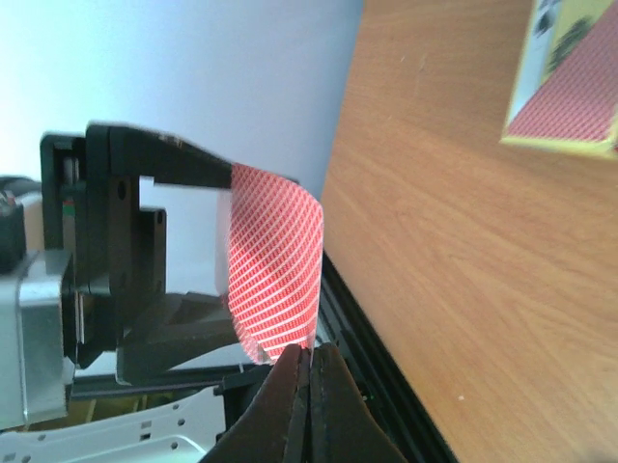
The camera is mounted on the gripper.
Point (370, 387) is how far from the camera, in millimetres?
392
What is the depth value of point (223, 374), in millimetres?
653
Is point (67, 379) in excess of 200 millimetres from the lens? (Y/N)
N
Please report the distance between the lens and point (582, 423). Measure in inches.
7.4
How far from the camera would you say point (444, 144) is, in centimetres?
29.9
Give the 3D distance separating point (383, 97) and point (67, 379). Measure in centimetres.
37.0
